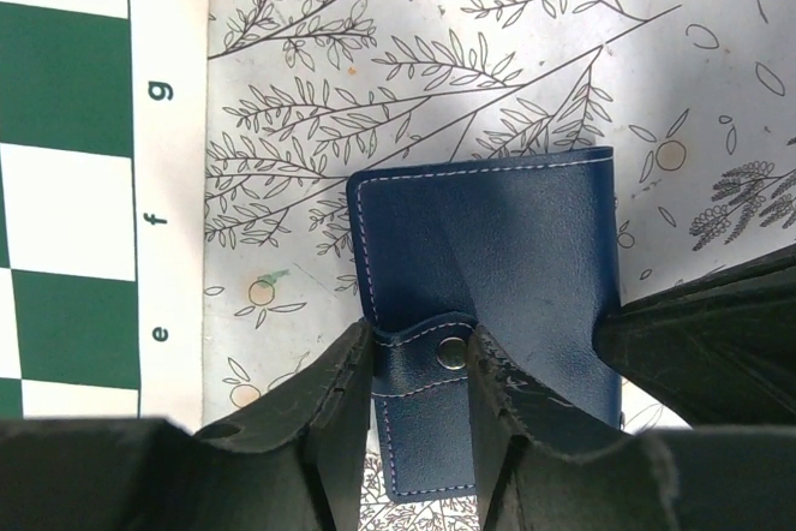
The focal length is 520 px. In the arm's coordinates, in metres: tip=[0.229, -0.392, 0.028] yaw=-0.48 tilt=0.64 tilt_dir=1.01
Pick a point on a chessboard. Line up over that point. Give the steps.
Chessboard: at (61, 96)
Spot straight below the gripper: (418, 336)
Gap right in the picture ≈ -0.099 m
Gap up in the picture ≈ 0.067 m
Picture right, in the arm's axes = (cos(yaw), sin(yaw)) = (cos(-0.48), sin(-0.48)) = (0.887, -0.462)
Picture up, in the arm's axes = (-sin(yaw), cos(yaw)) = (0.462, 0.887)
Move = gap right × picture right + gap up × picture up = -0.099 × (0.887, -0.462) + 0.067 × (0.462, 0.887) = (-0.057, 0.105) m
Target = tip + move = (0.229, -0.392) + (-0.057, 0.105) = (0.172, -0.287) m
Distance to move = √((-0.057)² + 0.105²) = 0.119 m
Lined up before moving (within 0.02 m)? 0.119 ≥ 0.02, so no
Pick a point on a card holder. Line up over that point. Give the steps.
Card holder: at (485, 248)
Spot straight below the gripper: (418, 336)
Gap right in the picture ≈ 0.019 m
Gap up in the picture ≈ 0.026 m
Picture right, in the arm's axes = (cos(yaw), sin(yaw)) = (cos(-0.48), sin(-0.48)) = (0.887, -0.462)
Picture up, in the arm's axes = (-sin(yaw), cos(yaw)) = (0.462, 0.887)
Move = gap right × picture right + gap up × picture up = 0.019 × (0.887, -0.462) + 0.026 × (0.462, 0.887) = (0.029, 0.014) m
Target = tip + move = (0.229, -0.392) + (0.029, 0.014) = (0.258, -0.378) m
Distance to move = √(0.029² + 0.014²) = 0.032 m
Lined up before moving (within 0.02 m)? 0.032 ≥ 0.02, so no
